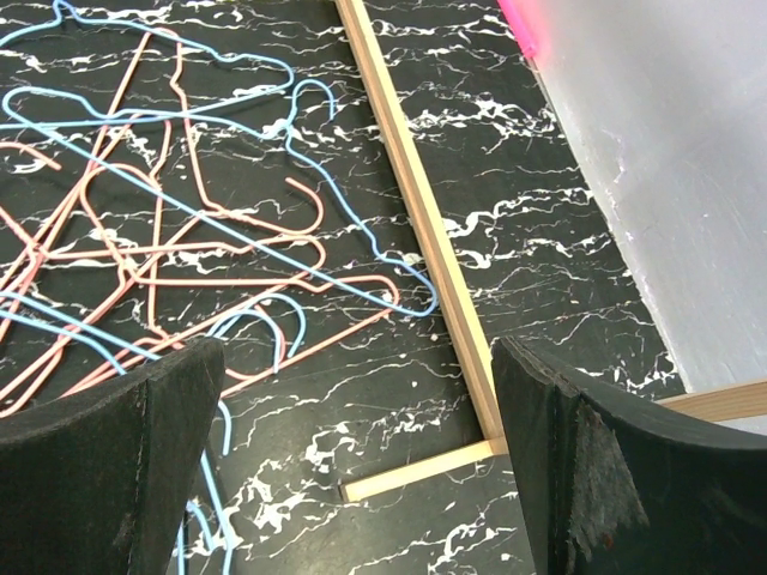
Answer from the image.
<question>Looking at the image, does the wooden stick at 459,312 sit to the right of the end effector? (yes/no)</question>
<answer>yes</answer>
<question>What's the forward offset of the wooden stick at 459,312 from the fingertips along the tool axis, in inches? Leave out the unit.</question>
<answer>6.5</answer>
